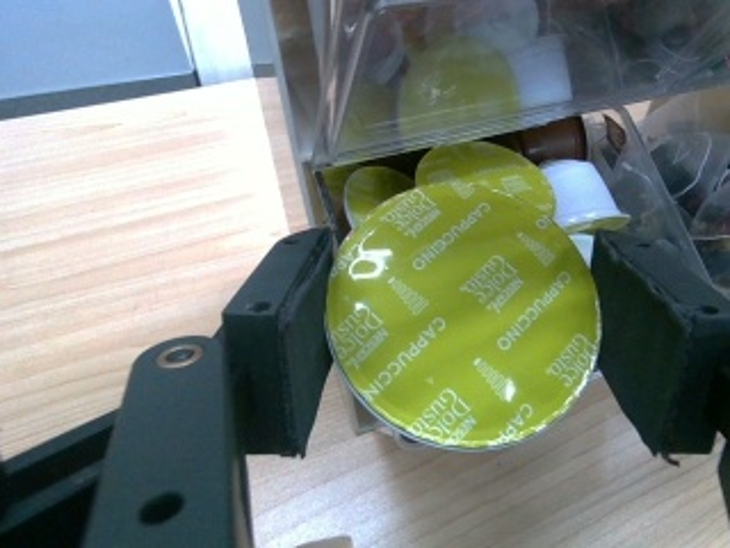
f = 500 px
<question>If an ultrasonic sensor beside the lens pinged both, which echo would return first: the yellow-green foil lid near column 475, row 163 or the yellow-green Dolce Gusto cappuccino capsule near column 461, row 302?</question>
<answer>the yellow-green Dolce Gusto cappuccino capsule</answer>
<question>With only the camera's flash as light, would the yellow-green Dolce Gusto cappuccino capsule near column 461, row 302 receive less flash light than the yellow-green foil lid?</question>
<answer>no</answer>
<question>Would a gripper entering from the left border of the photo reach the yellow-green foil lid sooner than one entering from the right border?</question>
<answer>no</answer>
